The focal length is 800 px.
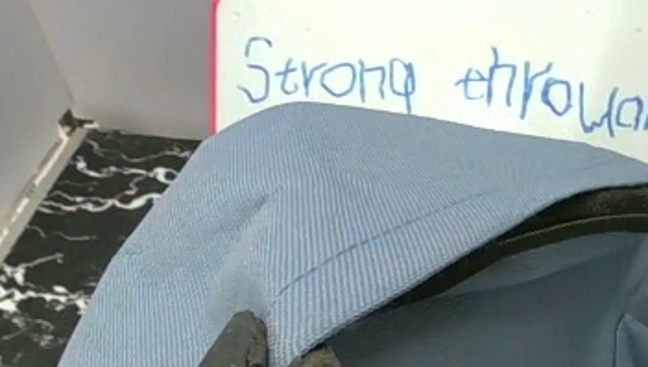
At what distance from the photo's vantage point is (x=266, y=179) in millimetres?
190

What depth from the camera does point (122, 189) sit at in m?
0.867

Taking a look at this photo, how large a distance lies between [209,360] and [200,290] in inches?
2.26

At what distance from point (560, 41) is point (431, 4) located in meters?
0.103

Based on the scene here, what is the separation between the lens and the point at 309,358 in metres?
0.117

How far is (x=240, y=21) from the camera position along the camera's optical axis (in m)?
0.690

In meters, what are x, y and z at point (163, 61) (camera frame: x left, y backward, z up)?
(0.181, -0.898, 0.135)

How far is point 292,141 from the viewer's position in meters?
0.205

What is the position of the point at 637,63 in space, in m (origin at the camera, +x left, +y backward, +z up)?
(-0.229, -0.600, 0.087)

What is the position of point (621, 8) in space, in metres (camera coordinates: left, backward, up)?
(-0.217, -0.602, 0.127)

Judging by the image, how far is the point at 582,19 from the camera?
0.611m

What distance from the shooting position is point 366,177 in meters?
0.186

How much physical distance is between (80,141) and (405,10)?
0.465 m

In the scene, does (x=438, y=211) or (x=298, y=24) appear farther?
(x=298, y=24)

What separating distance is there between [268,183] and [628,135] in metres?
0.480

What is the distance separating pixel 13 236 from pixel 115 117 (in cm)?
20.2

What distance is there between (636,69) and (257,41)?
29.9 cm

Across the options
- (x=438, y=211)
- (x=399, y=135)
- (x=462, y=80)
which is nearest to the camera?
(x=438, y=211)

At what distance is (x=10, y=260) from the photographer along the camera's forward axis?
2.659 ft

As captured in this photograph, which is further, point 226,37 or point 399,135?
point 226,37

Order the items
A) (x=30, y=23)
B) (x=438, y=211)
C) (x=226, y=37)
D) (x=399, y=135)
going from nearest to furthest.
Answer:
(x=438, y=211) → (x=399, y=135) → (x=226, y=37) → (x=30, y=23)

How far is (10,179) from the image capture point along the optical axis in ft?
2.877
